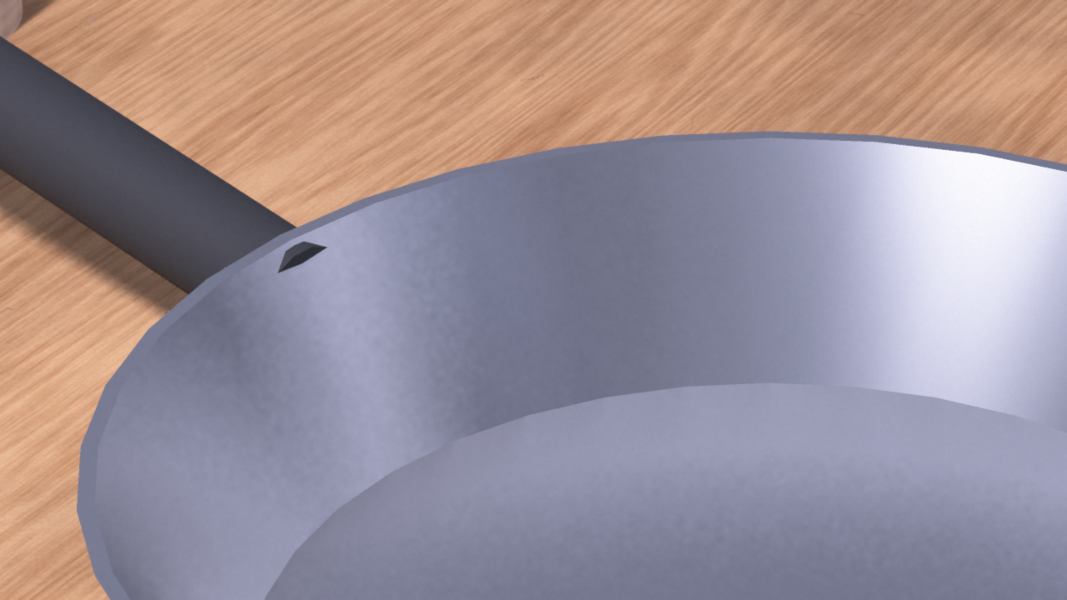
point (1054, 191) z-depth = 816 mm.
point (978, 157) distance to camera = 822 mm.
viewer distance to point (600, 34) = 978 mm.
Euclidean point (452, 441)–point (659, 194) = 64 mm.
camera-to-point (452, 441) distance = 811 mm.
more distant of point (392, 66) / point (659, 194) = Point (392, 66).
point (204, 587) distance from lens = 744 mm.
